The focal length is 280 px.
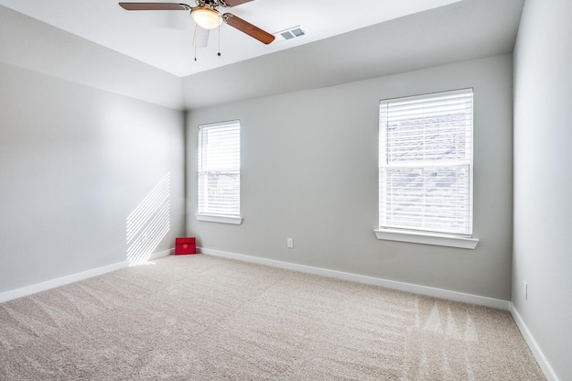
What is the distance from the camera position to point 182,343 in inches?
80.4

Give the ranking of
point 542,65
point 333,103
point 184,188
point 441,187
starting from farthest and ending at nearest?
point 184,188, point 333,103, point 441,187, point 542,65

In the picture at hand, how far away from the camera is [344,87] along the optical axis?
3395 millimetres

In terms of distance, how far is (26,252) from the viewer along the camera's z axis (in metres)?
2.92

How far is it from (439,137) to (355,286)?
73.2 inches

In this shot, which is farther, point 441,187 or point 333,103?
point 333,103

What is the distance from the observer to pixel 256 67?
139 inches

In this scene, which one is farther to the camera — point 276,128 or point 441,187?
point 276,128

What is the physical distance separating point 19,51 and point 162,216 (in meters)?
2.56

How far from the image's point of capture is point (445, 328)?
230 centimetres

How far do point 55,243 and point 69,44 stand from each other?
2.18 metres

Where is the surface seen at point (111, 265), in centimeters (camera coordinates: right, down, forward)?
(-236, 101, 372)

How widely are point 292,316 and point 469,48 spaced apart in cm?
298

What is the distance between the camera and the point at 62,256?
127 inches

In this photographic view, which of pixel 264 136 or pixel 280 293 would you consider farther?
pixel 264 136

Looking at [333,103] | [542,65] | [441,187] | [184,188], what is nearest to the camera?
[542,65]

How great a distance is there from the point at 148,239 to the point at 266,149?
7.46 ft

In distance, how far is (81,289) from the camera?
306 cm

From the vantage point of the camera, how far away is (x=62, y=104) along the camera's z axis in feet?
10.4

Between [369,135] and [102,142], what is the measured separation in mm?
3389

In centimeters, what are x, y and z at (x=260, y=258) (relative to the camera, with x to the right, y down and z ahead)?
(-38, 100, 406)

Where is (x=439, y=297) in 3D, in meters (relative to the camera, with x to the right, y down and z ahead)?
(1.60, 1.11, 2.89)

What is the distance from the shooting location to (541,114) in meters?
1.79
